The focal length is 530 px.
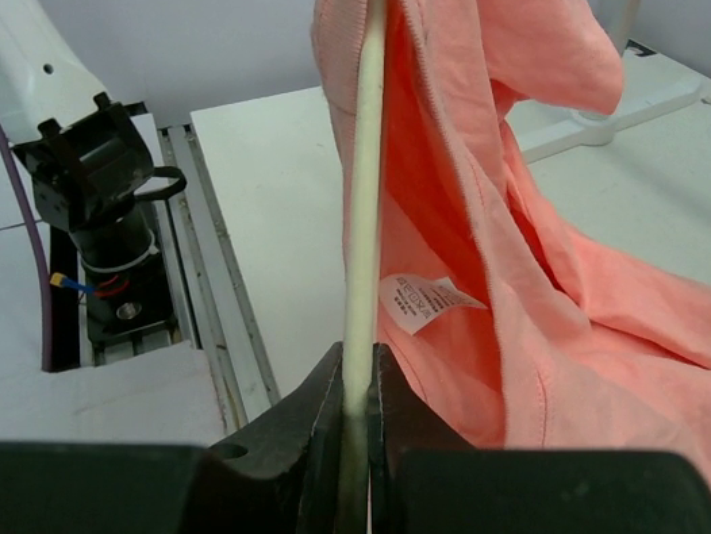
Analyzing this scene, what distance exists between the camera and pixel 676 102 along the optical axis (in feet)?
2.196

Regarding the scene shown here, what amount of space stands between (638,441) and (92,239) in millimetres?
428

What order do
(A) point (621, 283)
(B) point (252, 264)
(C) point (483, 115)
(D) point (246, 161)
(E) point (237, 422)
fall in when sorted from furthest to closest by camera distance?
(D) point (246, 161)
(B) point (252, 264)
(E) point (237, 422)
(A) point (621, 283)
(C) point (483, 115)

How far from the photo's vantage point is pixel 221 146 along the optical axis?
26.11 inches

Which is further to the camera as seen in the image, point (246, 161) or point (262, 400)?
point (246, 161)

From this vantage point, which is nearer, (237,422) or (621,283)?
(621,283)

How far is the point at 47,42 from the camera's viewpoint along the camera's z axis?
38.0cm

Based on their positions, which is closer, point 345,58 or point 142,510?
point 142,510

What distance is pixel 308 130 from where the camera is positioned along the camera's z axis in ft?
2.241

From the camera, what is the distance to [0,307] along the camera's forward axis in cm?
48.3

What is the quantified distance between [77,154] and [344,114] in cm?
31.6

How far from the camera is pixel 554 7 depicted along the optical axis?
193 millimetres

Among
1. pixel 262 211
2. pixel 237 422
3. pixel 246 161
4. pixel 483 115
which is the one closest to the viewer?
pixel 483 115

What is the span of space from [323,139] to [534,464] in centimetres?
65.3

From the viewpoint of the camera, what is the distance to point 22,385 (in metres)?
0.415

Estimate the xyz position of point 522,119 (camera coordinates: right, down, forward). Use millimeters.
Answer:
(214, -188, 675)

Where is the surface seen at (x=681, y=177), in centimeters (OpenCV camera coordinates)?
(35.9, -9.8, 56.5)

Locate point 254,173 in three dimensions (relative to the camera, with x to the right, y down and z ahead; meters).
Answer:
(-0.114, -0.105, 0.616)

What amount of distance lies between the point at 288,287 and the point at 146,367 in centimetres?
13.3

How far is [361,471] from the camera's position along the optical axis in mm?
98

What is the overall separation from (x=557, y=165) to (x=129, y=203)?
0.446 m

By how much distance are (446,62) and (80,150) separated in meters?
0.318

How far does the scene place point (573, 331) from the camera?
304 millimetres
